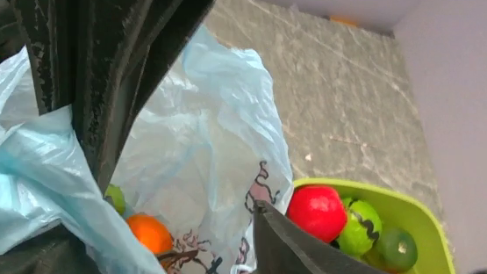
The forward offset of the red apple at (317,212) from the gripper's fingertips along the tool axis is 171 millimeters.
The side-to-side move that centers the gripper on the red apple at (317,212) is 154 millimeters to the right.
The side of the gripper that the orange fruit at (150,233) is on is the left.
